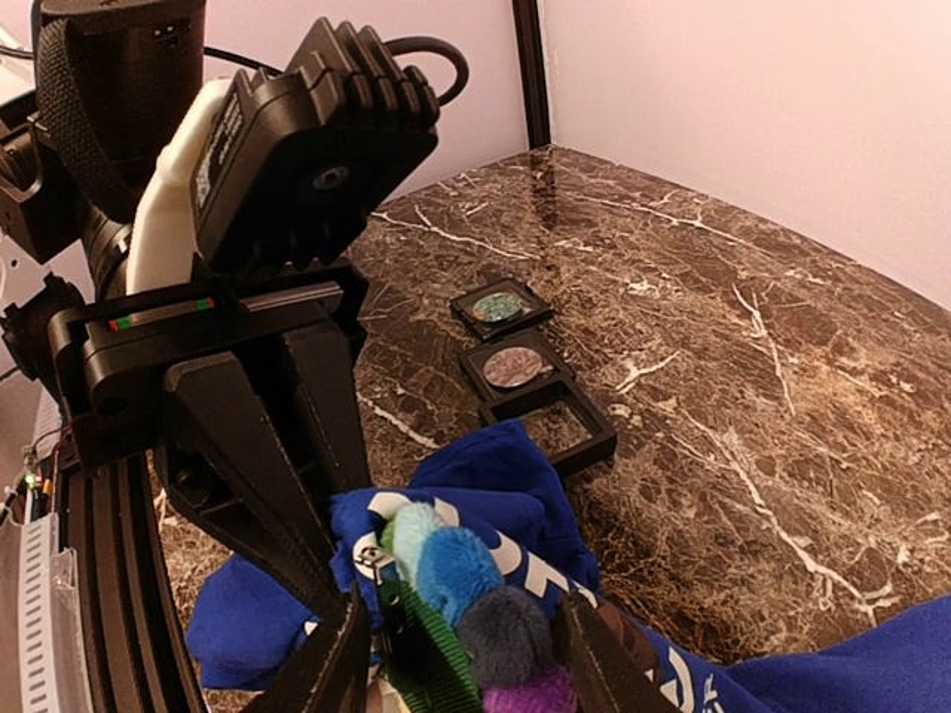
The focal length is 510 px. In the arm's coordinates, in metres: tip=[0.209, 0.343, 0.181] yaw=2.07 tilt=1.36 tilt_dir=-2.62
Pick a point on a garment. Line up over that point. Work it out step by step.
Garment: pixel (837, 679)
Where the gripper would land: (463, 615)
Offset right in the image ≈ 0.154 m
Offset up in the image ≈ -0.010 m
Image right, in the arm's axes = (cos(yaw), sin(yaw)) = (cos(2.07), sin(2.07)) = (-0.479, 0.878)
Image up, in the arm's axes = (-sin(yaw), cos(yaw)) = (-0.878, -0.479)
Move = offset right × image right + offset up × image up = 0.154 × (-0.479, 0.878) + (-0.010) × (-0.878, -0.479) = (-0.065, 0.140) m
Goal = tip + move = (0.209, 0.343) + (-0.065, 0.140) = (0.144, 0.483) m
Length of the move = √((-0.065)² + 0.140²) = 0.154 m
Already lined up (within 0.02 m)? 0.154 ≥ 0.02, so no
